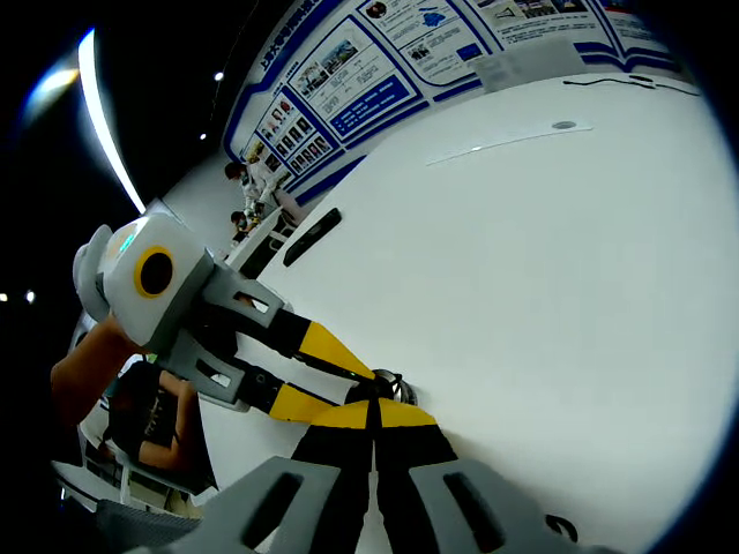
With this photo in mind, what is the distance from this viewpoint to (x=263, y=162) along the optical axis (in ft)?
10.25

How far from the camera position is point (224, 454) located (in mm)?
194

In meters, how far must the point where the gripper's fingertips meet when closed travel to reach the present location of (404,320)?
0.07

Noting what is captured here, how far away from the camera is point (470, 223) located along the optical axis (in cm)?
21.0

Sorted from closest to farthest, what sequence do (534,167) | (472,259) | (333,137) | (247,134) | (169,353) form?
(169,353)
(472,259)
(534,167)
(333,137)
(247,134)

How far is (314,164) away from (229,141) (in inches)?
73.59

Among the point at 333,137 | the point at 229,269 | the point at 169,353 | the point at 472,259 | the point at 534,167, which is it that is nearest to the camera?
the point at 169,353

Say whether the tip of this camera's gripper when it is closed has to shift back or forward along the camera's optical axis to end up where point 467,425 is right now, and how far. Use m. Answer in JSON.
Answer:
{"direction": "back", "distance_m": 0.023}

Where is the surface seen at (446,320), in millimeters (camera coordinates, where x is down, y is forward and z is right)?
(23, 158, 48)

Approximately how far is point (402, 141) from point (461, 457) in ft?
2.65

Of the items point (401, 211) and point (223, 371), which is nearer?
point (223, 371)

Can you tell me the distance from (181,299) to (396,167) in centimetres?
48.6

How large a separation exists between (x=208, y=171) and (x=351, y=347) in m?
4.67

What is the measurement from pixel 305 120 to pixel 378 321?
9.447 feet

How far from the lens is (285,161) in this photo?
2916 mm

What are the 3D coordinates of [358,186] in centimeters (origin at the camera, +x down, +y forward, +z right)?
(-24.8, 57.4, -4.0)

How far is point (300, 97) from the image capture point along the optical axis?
1957mm

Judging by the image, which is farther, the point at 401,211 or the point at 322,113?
the point at 322,113

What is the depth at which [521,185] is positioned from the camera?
197 mm

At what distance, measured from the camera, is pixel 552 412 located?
0.259 feet

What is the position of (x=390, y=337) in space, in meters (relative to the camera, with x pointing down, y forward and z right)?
(0.038, 0.178, 0.012)

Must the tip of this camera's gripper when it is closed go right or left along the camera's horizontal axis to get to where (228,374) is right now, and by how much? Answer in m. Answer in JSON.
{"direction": "left", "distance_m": 0.087}

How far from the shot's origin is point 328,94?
1.83 metres

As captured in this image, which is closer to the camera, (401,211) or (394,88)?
(401,211)

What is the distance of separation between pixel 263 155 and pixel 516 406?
3.90m

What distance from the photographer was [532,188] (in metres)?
0.18

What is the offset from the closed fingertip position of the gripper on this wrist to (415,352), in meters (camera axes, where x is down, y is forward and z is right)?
(-0.018, 0.030, 0.023)
